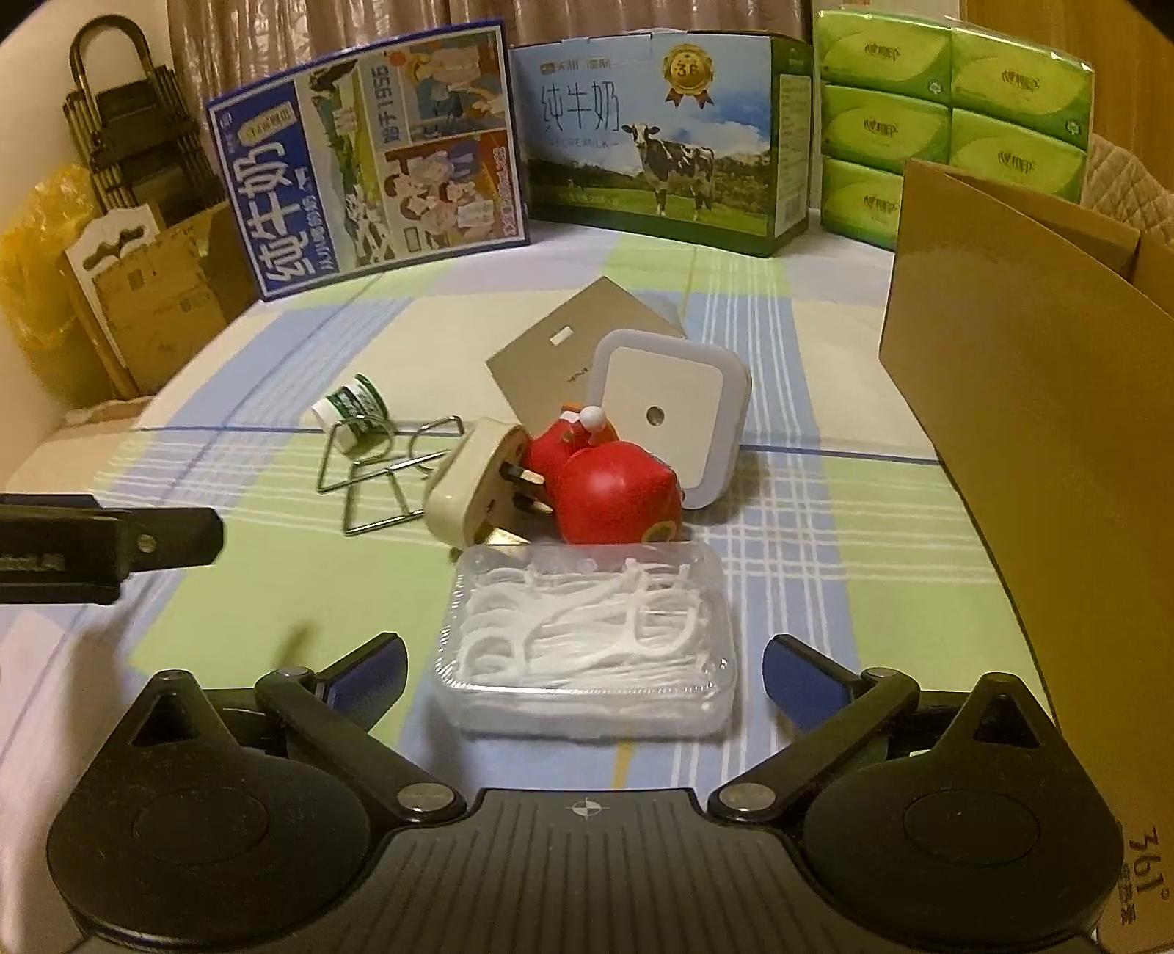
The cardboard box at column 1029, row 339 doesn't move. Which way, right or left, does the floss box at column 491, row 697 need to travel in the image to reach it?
right
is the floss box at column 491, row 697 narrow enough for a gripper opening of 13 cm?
Yes
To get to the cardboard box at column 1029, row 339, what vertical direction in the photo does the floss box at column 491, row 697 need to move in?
up
